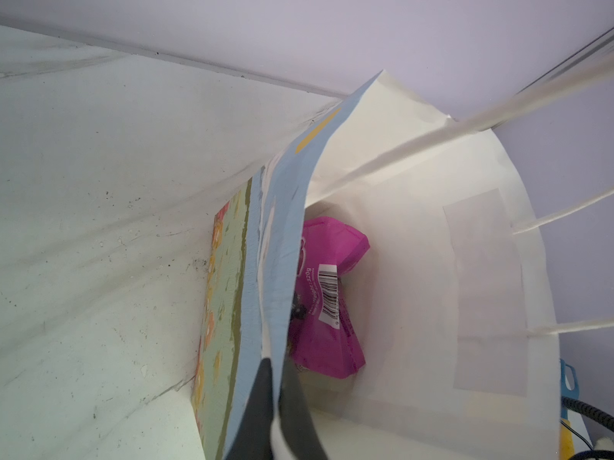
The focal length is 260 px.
* **farther target (pixel (331, 306), pixel (115, 272)):** pixel (115, 272)
* **camera-to-pixel (470, 21) distance (centimeters):** 47.4
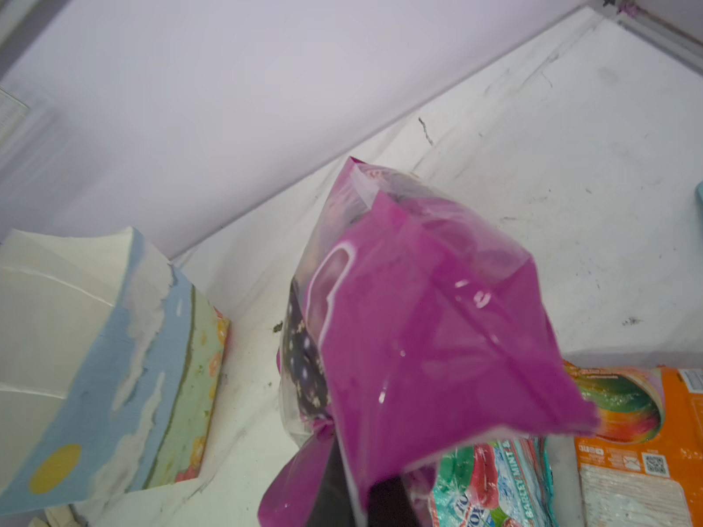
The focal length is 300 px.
* **farther target (pixel (158, 374), pixel (158, 161)):** pixel (158, 161)
* **camera-to-pixel (401, 492) distance (centimeters):** 6.3
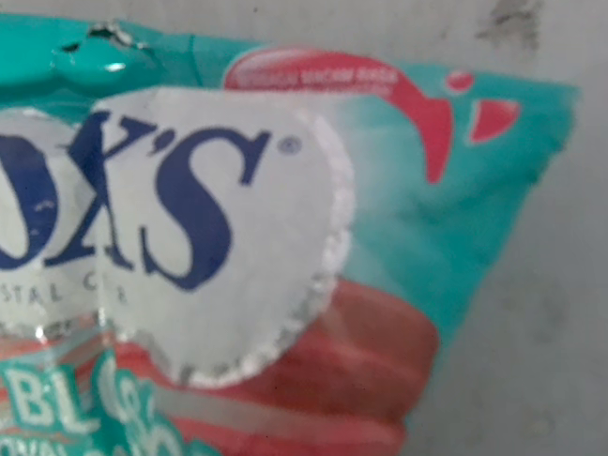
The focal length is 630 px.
* **camera-to-pixel (65, 218) distance (centimeters):** 8.0
